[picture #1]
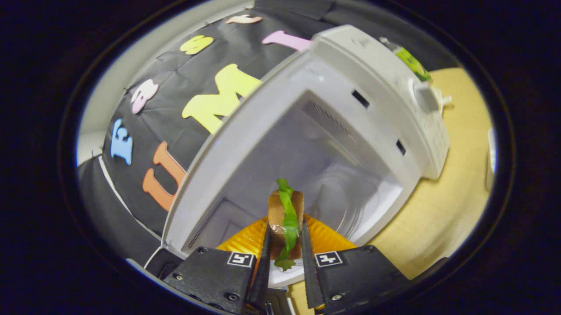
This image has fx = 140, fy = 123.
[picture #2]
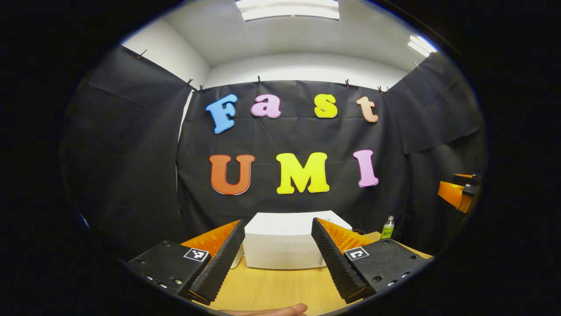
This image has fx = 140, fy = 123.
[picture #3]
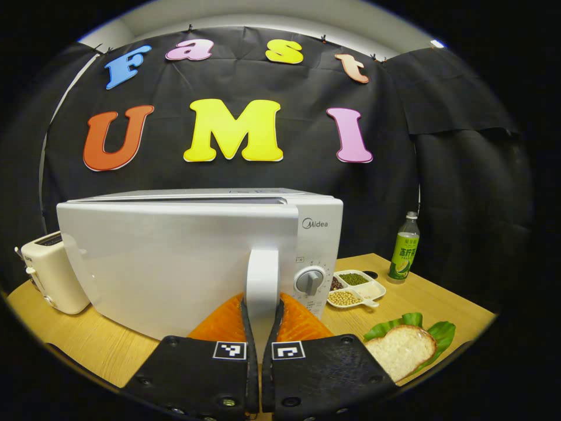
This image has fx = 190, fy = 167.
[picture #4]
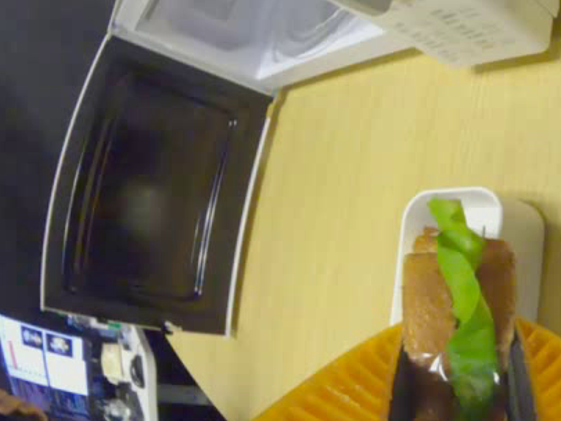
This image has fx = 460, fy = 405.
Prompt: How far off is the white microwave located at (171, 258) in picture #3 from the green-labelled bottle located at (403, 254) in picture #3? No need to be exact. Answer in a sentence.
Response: They're about 18 inches apart.

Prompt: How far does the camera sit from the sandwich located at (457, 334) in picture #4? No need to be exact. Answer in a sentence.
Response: The camera is 4 inches from the sandwich located at (457, 334) in picture #4.

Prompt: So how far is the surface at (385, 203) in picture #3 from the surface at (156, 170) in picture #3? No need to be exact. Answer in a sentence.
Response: They're about 35 inches apart.

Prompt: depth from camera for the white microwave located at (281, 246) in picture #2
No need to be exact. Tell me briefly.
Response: Maybe 15 inches.

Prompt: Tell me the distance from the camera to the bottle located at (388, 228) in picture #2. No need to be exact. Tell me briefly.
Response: Depth: 17 inches.

